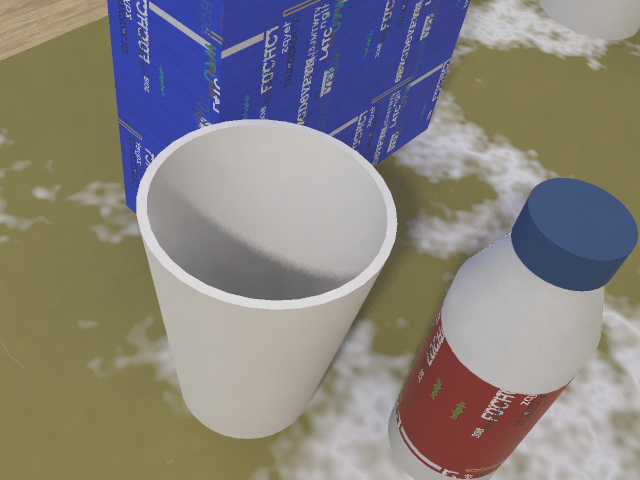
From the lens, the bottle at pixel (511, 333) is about 19.6 cm away.
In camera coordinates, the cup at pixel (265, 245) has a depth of 27.1 cm.
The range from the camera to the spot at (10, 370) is 27.5 cm.
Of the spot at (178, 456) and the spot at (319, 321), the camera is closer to the spot at (319, 321).
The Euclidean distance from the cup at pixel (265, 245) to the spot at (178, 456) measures 8.7 cm.
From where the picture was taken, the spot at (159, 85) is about 26.3 cm away.
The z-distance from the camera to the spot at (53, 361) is 28.0 cm.
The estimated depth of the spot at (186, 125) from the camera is 26.4 cm.
